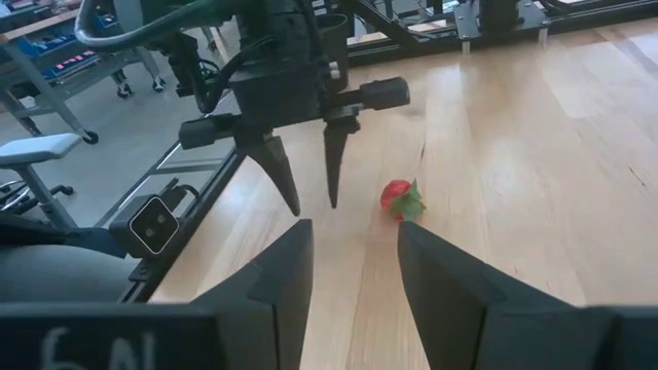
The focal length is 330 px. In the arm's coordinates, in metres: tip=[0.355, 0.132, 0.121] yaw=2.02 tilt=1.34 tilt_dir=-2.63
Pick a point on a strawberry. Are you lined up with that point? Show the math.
Strawberry: pixel (399, 197)
Where the gripper would land, going straight down: below the image
Error right in the image ≈ 0.025 m
Error up in the image ≈ 0.151 m
Image right, in the arm's axes = (cos(yaw), sin(yaw)) = (cos(2.02), sin(2.02)) = (-0.434, 0.901)
Image up, in the arm's axes = (-sin(yaw), cos(yaw)) = (-0.901, -0.434)
Move = error right * image right + error up * image up = 0.025 * (-0.434, 0.901) + 0.151 * (-0.901, -0.434) = (-0.147, -0.043) m
Target = tip + move = (0.355, 0.132) + (-0.147, -0.043) = (0.208, 0.089) m
Length of the move = sqrt((-0.147)^2 + (-0.043)^2) = 0.153 m
Lined up (within 0.02 m)? 0.153 >= 0.02, so no
